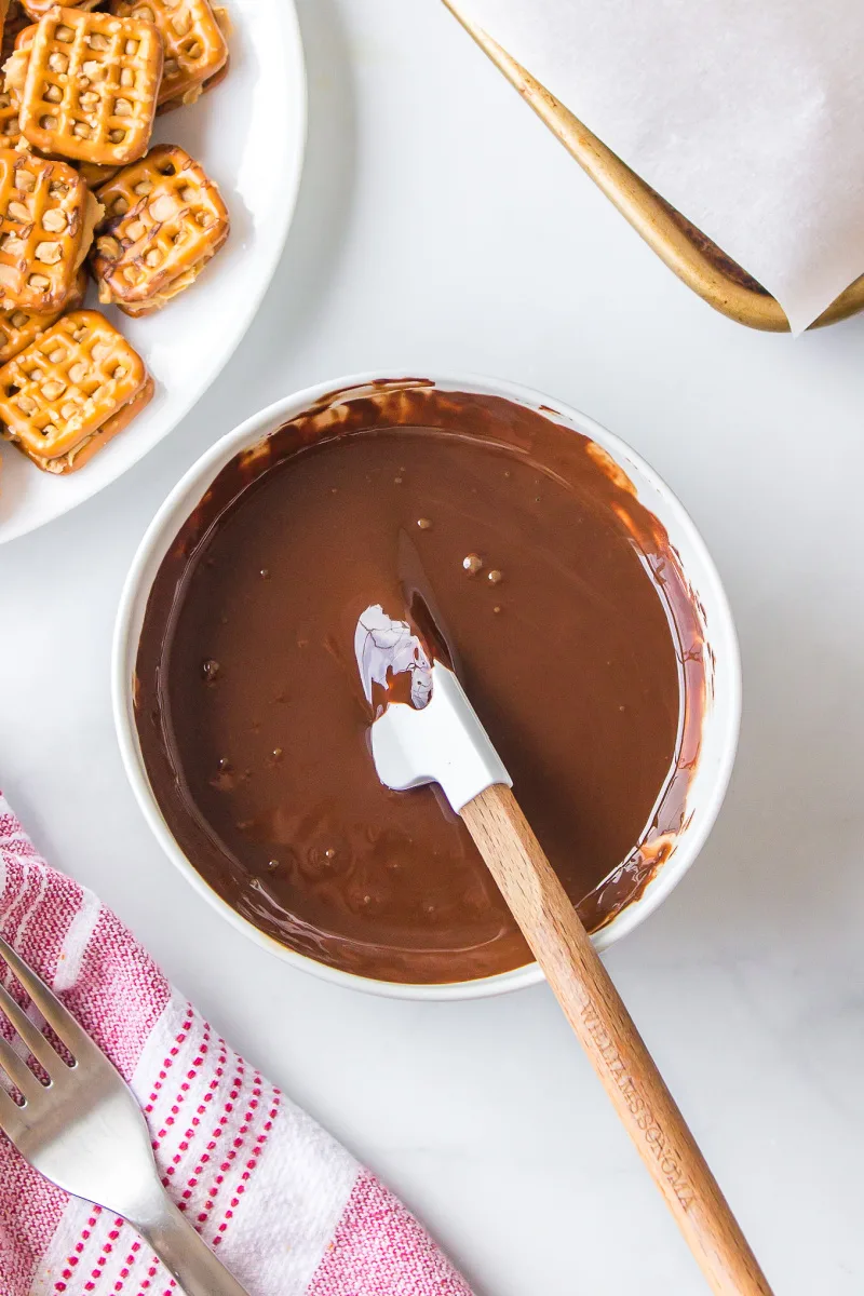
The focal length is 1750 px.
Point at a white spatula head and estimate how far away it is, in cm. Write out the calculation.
Location: (423, 718)
Edge pixels: (362, 615), (470, 798)
Size in pixels = sqrt((470 - 362)^2 + (798 - 615)^2) = 212 px
Real size: about 4.4 cm
Depth = focal length * real size / size in pixels = 1750 * 4.4 / 212 = 36.3 cm
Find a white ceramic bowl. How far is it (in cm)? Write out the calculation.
Location: (692, 570)
Edge pixels: (122, 596), (733, 726)
Size in pixels = sqrt((733 - 122)^2 + (726 - 596)^2) = 625 px
Real size: about 12.9 cm
Depth = focal length * real size / size in pixels = 1750 * 12.9 / 625 = 36.1 cm
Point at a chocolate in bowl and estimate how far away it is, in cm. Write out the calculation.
Location: (518, 665)
Edge pixels: (259, 929), (570, 432)
Size in pixels = sqrt((570 - 259)^2 + (929 - 432)^2) = 586 px
Real size: about 12.4 cm
Depth = focal length * real size / size in pixels = 1750 * 12.4 / 586 = 37.0 cm
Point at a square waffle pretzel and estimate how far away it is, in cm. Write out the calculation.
Location: (156, 229)
Edge pixels: (122, 310), (188, 154)
Size in pixels = sqrt((188 - 122)^2 + (310 - 154)^2) = 169 px
Real size: about 3.8 cm
Depth = focal length * real size / size in pixels = 1750 * 3.8 / 169 = 39.3 cm
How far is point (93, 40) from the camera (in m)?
0.396
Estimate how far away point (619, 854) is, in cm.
37.5
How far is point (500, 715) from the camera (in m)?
0.368
